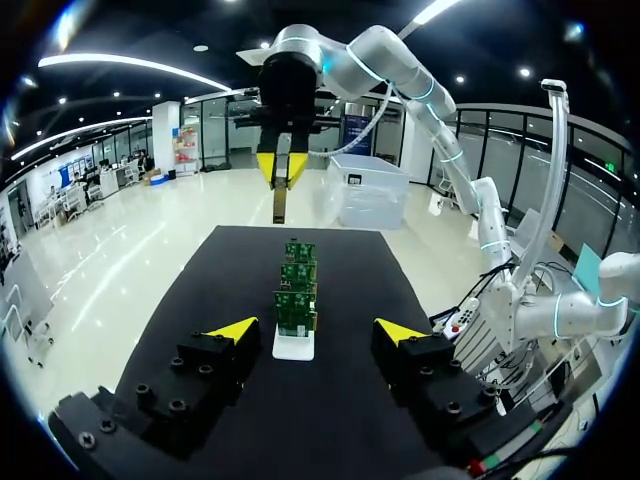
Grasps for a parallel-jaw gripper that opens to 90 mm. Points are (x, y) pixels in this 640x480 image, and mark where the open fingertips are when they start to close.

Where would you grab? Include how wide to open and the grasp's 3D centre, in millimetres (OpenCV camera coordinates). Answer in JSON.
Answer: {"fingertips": [[270, 308], [320, 302]], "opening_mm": 81, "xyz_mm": [-43, 100, 328]}

